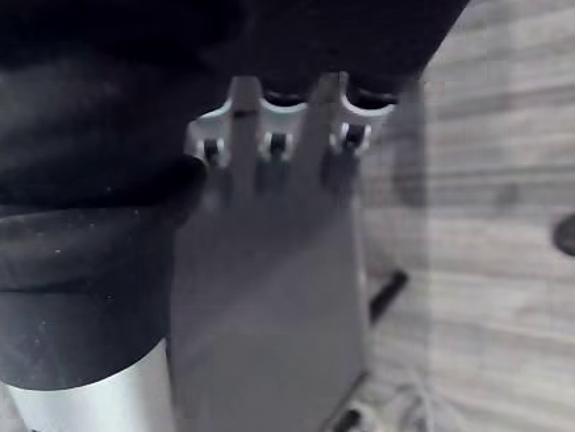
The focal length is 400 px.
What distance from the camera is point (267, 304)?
0.384 metres

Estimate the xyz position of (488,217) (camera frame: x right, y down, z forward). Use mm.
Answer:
(308, 5, 655)

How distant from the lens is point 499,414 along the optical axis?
0.744 metres

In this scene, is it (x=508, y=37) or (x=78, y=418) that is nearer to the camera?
(x=78, y=418)

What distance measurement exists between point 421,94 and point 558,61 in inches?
6.60

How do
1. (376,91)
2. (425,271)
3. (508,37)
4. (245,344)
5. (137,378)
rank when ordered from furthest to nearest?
1. (425,271)
2. (508,37)
3. (245,344)
4. (376,91)
5. (137,378)

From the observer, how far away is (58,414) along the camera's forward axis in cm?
5.8

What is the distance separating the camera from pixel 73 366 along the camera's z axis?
0.056 m

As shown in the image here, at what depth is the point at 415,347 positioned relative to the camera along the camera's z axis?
80.4cm

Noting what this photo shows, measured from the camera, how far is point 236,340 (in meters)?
0.351

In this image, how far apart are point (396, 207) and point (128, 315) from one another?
708mm

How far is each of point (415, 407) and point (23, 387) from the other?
36.55 inches

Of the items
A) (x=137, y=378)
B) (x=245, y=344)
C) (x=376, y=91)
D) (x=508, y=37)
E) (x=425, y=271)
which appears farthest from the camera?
(x=425, y=271)

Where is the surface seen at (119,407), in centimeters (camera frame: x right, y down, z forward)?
(-2.7, 3.1, 6.1)

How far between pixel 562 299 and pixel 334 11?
0.708 metres

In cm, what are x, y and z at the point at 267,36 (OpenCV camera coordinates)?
(-0.4, -3.0, 7.0)

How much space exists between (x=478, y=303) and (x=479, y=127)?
29.2 centimetres

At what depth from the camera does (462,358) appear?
0.753 metres

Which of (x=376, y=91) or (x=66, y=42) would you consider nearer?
(x=66, y=42)

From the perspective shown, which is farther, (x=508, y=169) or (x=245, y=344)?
(x=508, y=169)

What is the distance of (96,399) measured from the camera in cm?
5.9

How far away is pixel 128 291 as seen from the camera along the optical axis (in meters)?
0.058

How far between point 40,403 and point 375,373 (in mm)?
909
